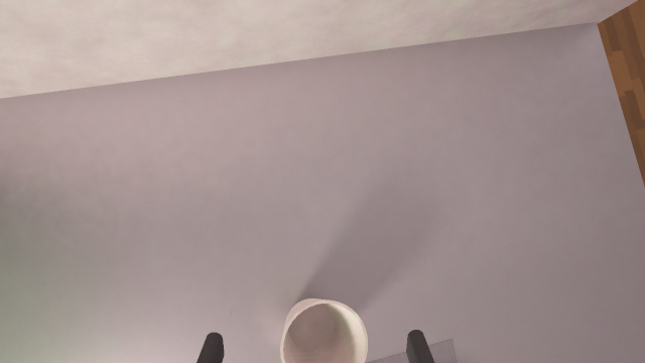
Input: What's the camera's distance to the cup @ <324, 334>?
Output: 45.0 centimetres.
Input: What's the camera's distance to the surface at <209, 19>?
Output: 35.3 centimetres.
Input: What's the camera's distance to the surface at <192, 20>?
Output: 34.9 centimetres.
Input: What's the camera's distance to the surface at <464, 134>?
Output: 52.6 centimetres.
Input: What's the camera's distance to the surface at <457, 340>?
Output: 48.7 centimetres.
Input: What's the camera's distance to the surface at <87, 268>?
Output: 41.1 centimetres.
